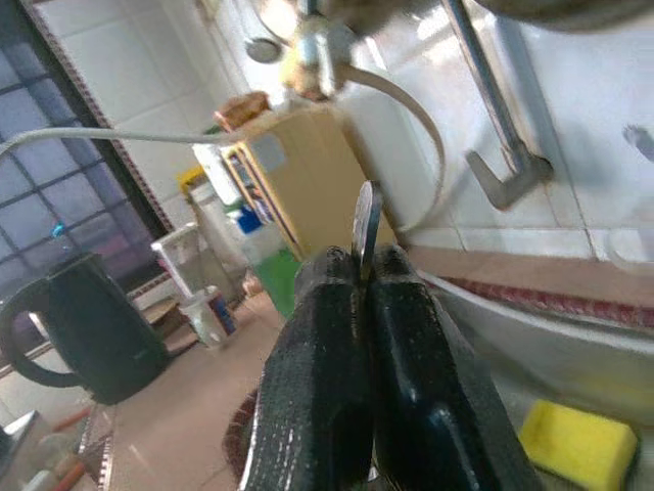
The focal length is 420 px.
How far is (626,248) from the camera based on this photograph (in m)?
0.39

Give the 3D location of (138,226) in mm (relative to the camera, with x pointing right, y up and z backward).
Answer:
(-566, 44, -1222)

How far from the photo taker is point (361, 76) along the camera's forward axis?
348 millimetres

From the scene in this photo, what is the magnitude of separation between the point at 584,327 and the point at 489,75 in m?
0.24

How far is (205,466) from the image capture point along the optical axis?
0.43m

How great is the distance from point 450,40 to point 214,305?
1.801 ft

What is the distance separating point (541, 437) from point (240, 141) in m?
0.52

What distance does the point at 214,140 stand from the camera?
0.64m

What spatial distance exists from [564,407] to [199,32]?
1030 mm

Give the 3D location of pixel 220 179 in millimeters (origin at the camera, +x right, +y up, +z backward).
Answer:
(-230, 132, -876)

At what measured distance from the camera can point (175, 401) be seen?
625mm

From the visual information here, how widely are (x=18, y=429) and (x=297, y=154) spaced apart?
0.85 meters

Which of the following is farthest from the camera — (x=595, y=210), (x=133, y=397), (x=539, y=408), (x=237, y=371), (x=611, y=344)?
(x=133, y=397)

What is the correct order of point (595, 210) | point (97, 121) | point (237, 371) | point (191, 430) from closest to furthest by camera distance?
point (595, 210)
point (191, 430)
point (237, 371)
point (97, 121)

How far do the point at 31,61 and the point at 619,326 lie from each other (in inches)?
54.20

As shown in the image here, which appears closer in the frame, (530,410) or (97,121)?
(530,410)

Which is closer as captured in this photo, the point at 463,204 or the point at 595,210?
the point at 595,210

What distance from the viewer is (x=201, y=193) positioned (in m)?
1.07

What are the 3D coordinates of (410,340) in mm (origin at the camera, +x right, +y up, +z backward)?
(13, -15, -63)

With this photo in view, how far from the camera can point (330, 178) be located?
2.087ft

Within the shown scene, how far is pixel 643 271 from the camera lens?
0.37 metres

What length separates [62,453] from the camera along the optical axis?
80.8cm

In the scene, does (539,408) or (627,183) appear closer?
(627,183)
